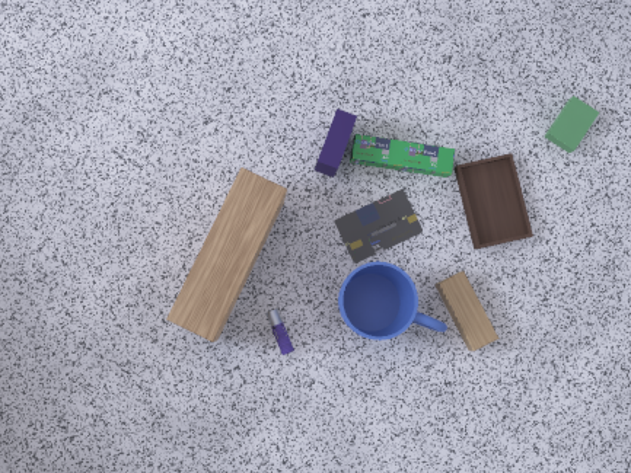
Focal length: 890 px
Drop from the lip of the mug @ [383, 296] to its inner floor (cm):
6.3
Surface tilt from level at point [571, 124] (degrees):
0
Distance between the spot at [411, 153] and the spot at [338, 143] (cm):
9.0
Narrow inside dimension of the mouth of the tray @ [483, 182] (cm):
5.6
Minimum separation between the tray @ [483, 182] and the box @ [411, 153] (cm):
0.5
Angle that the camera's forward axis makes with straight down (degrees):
7
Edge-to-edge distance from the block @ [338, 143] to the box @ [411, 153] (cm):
0.5
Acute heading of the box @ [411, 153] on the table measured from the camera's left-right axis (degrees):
8
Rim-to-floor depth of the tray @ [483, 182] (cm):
1.0
